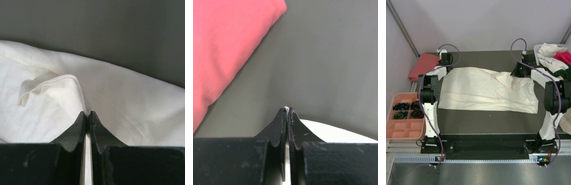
Question: From this vantage point, how far off is the shirt seen at column 334, row 133? Reply in plain English.
Answer: Somewhere near 6.0 inches.

Question: Is it the case that the folded salmon-pink t-shirt seen at column 207, row 50 is closer to the camera than the point at column 216, row 120? Answer yes or no.
Answer: Yes

Question: Guess how far the point at column 332, row 135 is from the lens. Reply in plain English.
Answer: Estimated at 6.0 inches.

